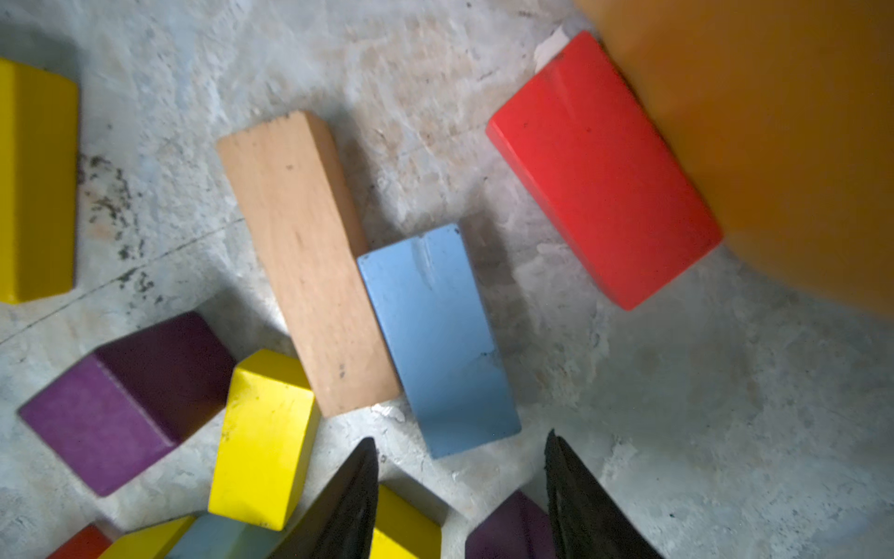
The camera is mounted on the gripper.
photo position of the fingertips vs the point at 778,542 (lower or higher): higher
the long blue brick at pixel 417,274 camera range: 8.2 centimetres
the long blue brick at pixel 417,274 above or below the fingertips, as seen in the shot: above
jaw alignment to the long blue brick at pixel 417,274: 1.0 centimetres left, 5.2 centimetres up
